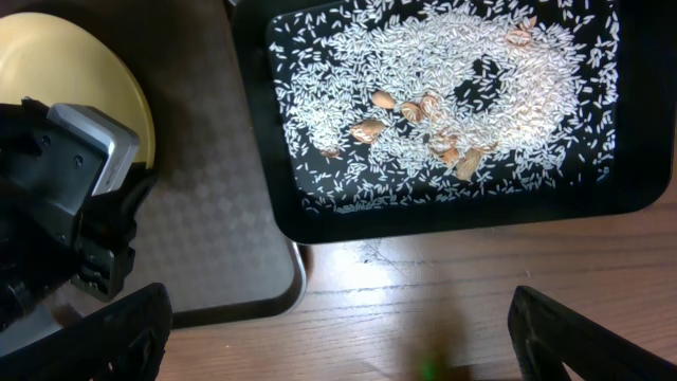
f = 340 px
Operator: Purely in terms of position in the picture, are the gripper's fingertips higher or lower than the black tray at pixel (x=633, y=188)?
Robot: lower
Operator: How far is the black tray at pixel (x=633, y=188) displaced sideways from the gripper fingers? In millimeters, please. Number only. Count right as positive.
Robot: 216
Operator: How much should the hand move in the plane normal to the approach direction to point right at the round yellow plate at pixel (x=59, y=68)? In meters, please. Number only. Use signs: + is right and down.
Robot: -0.247, -0.043
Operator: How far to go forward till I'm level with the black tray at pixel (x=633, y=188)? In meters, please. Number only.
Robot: 0.155
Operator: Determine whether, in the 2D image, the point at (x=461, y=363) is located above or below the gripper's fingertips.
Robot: below
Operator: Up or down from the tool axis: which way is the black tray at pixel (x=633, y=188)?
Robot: down
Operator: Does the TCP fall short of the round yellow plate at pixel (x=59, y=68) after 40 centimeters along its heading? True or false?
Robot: false
